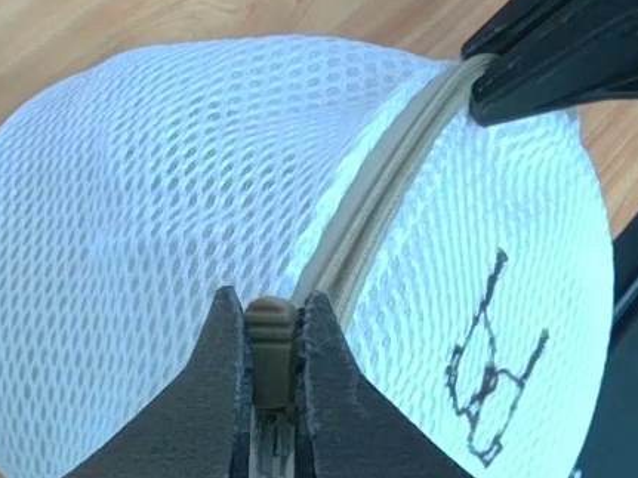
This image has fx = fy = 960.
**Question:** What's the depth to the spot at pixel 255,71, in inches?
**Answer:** It's roughly 8.0in from the lens.

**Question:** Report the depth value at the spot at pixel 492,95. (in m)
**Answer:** Estimated at 0.206m.

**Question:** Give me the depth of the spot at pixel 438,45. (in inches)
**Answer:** Depth: 15.3in.

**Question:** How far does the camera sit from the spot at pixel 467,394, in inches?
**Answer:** 8.9in, roughly.

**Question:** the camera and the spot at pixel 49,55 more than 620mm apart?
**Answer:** Nope.

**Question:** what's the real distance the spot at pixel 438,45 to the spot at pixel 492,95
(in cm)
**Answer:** Straight line: 18.9cm.

